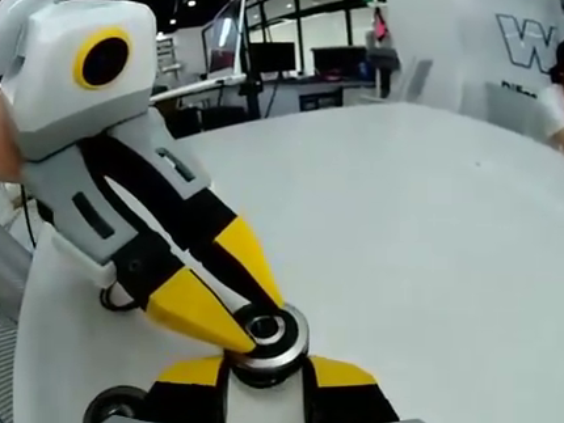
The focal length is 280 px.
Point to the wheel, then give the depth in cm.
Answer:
[273, 338], 11.6 cm

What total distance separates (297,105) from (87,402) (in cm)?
214.4

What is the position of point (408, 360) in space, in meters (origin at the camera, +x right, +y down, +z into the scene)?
(0.066, 0.076, 0.117)

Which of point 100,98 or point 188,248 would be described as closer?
point 100,98

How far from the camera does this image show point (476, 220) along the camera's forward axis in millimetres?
229

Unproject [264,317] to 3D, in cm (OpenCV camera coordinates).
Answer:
(-0.8, 5.1, 12.6)

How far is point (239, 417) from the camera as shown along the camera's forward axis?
0.097 meters

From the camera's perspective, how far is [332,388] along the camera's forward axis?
3.12 inches

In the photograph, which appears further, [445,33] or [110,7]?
[445,33]

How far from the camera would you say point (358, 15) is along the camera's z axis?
2756mm

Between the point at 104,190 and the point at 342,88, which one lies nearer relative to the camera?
the point at 104,190

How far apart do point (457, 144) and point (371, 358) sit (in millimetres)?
506

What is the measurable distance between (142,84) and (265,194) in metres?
0.194

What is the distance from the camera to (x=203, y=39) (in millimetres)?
4096

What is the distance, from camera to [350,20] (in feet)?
9.407

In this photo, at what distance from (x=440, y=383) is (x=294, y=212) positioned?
7.34 inches

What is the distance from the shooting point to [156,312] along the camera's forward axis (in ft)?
0.306

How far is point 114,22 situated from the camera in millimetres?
72
